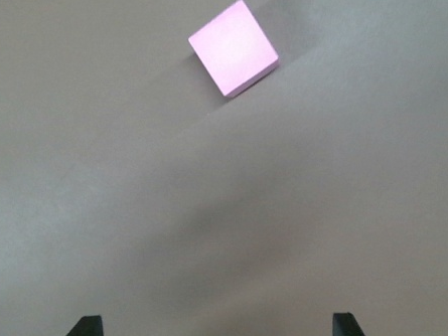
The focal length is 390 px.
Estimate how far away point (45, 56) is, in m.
0.417
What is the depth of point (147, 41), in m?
0.403
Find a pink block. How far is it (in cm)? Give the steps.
Position in the image: (237, 54)
Edges: (214, 19), (255, 81)
Size in pixels = sqrt((255 - 214)^2 + (81 - 19)^2) = 74 px
Real size ≈ 6.4 cm
Distance = focal length * real size / size in pixels = 390 * 6.4 / 74 = 33.7 cm
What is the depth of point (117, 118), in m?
0.424
